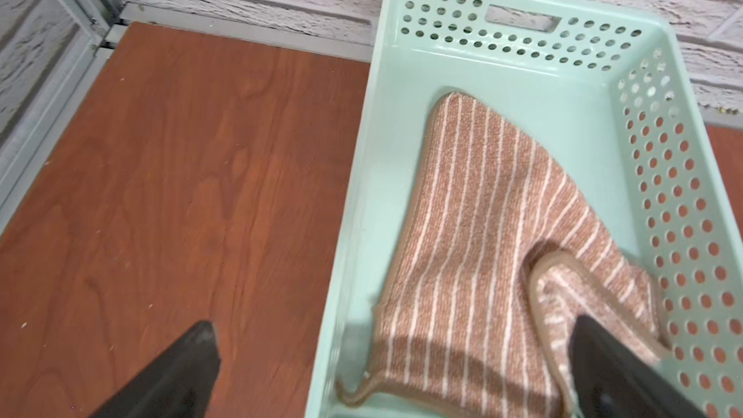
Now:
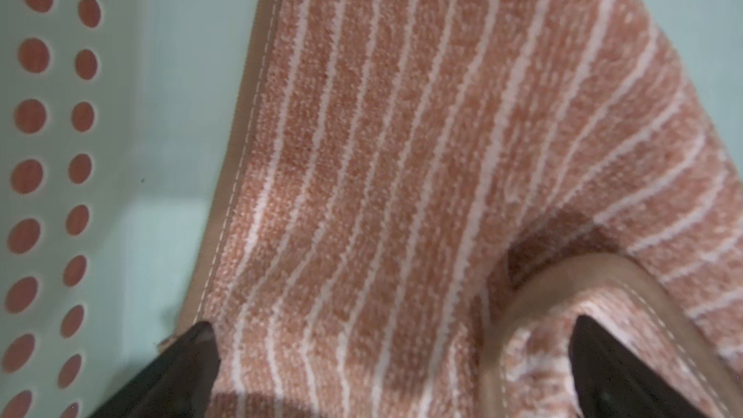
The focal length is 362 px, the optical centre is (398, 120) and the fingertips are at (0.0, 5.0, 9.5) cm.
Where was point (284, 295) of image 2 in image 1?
[441, 272]
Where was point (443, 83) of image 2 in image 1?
[500, 187]
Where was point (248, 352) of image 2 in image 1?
[423, 302]
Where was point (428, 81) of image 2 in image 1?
[493, 189]
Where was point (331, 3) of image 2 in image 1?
[449, 163]
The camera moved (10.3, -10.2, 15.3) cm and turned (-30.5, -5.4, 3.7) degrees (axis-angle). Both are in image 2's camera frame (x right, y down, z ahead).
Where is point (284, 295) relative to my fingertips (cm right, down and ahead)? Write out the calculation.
In image 1: (441, 272)
Lens distortion: small
Corrected for the turn = (441, 272) rotated by (30.5, 5.4, -3.7) degrees = (476, 68)
Disparity in y = 68 - 295 = -227 px
Pixels from centre = 68 - 120 = -52 px
Depth = (focal length * move down - pixels from centre * move ahead) / disparity = (362 * (-10.2) - (-52) * 15.3) / (-227) = (-3692.4 - (-795.6)) / (-227) = -2896.8 / (-227) = 12.8 cm
Right of the camera: about -4.0 cm
Down from the camera: about 5.7 cm
Offset = (right, down, depth) - fingertips = (-4.0, 5.7, 12.8) - (0.0, 5.0, 9.5) = (-4.0, 0.7, 3.3) cm
Between the fingers? no
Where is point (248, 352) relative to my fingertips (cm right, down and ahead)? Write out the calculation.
In image 1: (423, 302)
Lens distortion: small
Corrected for the turn = (423, 302) rotated by (30.5, 5.4, -3.7) degrees = (459, 94)
Disparity in y = 94 - 352 = -258 px
Pixels from centre = 94 - 120 = -26 px
Depth = (focal length * move down - pixels from centre * move ahead) / disparity = (362 * (-10.2) - (-26) * 15.3) / (-258) = (-3692.4 - (-397.8)) / (-258) = -3294.6 / (-258) = 12.8 cm
Right of the camera: about -5.3 cm
Down from the camera: about 7.7 cm
Offset = (right, down, depth) - fingertips = (-5.3, 7.7, 12.8) - (0.0, 5.0, 9.5) = (-5.3, 2.7, 3.3) cm
Between the fingers? no
